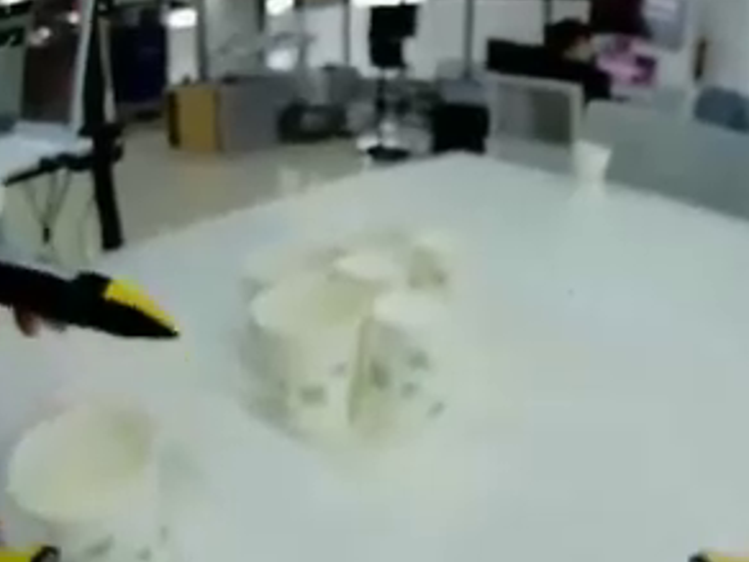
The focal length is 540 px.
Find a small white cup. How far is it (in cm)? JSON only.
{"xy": [409, 324], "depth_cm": 31.6}
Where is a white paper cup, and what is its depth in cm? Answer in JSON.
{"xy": [85, 476], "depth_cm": 20.1}
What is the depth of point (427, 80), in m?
5.028
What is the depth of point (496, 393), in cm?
38.7
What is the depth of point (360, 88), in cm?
496.9
